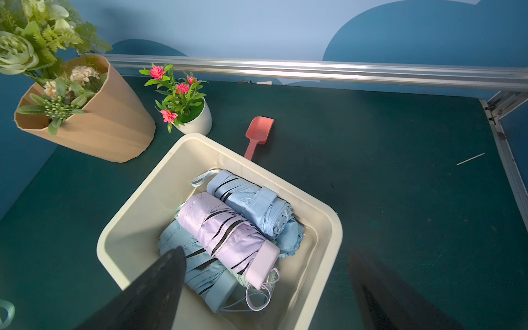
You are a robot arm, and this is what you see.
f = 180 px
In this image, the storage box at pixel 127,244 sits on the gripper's left.
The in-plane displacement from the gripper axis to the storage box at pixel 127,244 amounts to 22 centimeters to the left and 16 centimeters down.
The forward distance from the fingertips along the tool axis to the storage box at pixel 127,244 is 14 centimeters.
